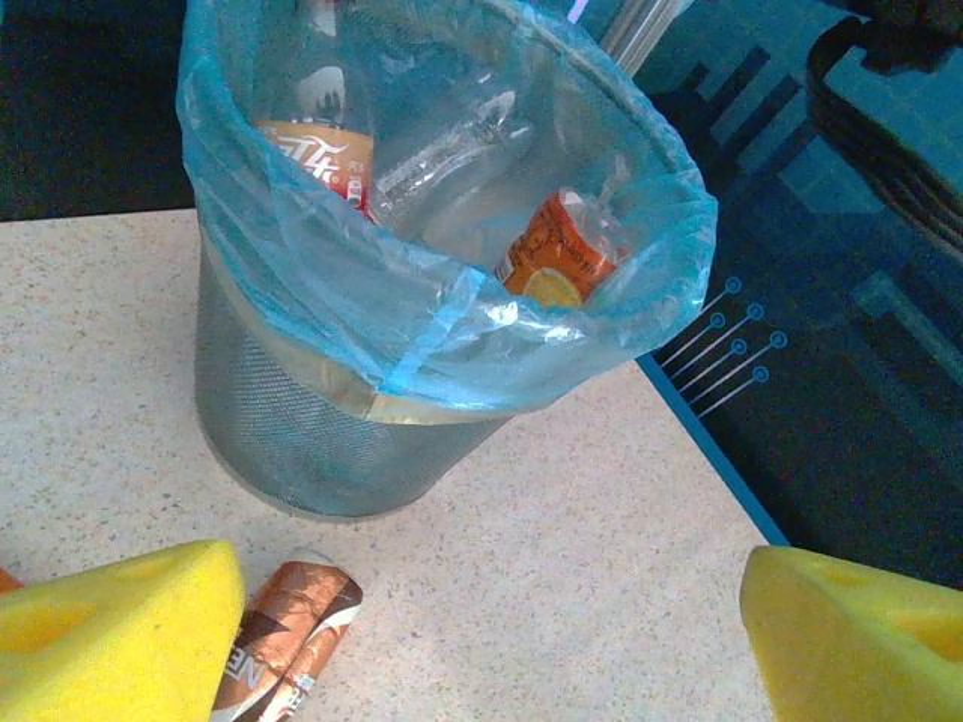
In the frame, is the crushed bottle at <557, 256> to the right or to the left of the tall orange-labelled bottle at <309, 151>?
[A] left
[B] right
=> [B] right
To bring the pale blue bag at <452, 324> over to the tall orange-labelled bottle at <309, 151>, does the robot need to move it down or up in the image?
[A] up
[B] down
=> [A] up
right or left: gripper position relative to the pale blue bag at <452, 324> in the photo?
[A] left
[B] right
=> [B] right
